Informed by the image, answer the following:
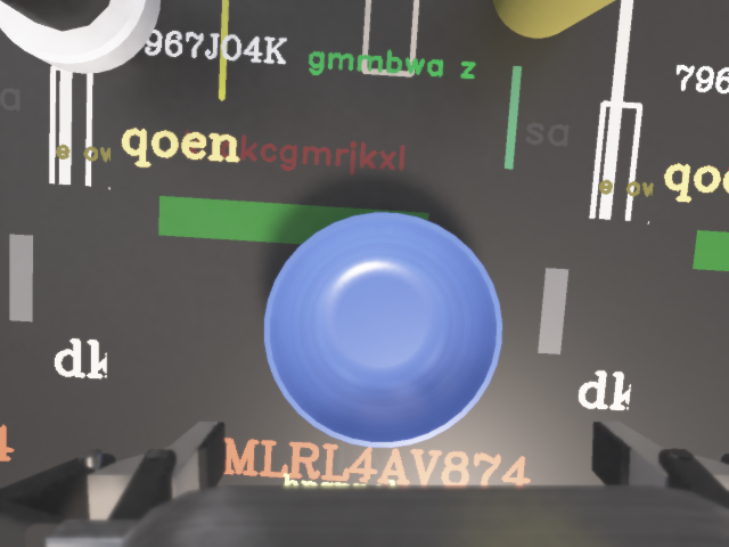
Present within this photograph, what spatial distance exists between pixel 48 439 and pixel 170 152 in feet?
0.636

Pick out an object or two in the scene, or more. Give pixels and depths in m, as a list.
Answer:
- bowl [383,329]: 0.292 m

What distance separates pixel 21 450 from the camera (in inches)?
11.89

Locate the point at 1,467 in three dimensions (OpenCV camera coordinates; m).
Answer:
(-0.227, 0.122, 0.303)

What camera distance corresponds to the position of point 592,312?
0.296 metres

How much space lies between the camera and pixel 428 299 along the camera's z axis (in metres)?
0.291

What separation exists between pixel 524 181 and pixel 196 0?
0.718 feet

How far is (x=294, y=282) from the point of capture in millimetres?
271

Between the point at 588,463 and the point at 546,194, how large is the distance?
0.170 m

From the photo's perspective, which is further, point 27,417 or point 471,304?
point 27,417

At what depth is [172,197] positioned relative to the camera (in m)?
0.289

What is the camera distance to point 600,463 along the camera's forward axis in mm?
128

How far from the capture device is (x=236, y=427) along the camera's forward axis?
0.301m

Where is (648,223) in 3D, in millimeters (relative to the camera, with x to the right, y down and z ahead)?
(171, -30, 292)

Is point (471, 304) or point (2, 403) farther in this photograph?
point (2, 403)

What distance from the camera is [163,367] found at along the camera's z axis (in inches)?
11.73

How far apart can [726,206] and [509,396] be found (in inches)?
6.79
